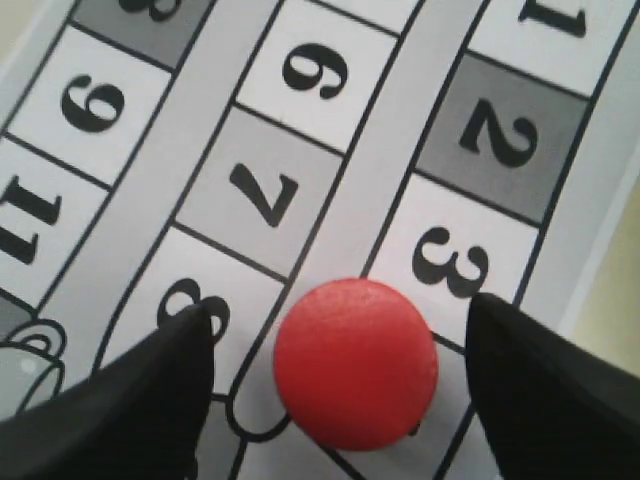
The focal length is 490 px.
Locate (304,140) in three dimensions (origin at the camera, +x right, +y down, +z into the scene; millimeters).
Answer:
(-5, -27, 169)

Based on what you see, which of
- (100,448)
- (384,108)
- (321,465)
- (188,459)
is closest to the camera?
(100,448)

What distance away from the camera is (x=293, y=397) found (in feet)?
0.332

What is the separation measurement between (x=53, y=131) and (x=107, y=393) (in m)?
0.131

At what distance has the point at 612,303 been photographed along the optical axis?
15.1 centimetres

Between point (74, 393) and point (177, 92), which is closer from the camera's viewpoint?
point (74, 393)

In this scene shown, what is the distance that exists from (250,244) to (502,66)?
0.342 ft

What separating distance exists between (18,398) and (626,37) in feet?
0.761

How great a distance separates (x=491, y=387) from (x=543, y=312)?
0.064 metres

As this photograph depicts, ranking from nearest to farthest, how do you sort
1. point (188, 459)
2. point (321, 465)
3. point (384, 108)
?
1. point (188, 459)
2. point (321, 465)
3. point (384, 108)

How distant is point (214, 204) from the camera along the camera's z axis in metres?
0.166

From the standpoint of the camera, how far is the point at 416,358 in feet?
0.326

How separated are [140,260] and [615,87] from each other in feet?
0.549

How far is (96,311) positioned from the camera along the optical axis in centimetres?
16.2

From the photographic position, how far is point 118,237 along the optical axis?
166mm

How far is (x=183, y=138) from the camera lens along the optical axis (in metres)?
0.172

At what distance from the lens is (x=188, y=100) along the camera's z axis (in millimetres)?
174

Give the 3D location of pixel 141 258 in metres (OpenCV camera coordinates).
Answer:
(-0.059, 0.013, 0.164)

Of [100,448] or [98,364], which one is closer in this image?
[100,448]

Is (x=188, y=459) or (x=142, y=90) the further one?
(x=142, y=90)

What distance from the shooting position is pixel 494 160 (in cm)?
16.3

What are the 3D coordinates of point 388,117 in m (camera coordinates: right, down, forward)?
(0.024, -0.035, 0.168)
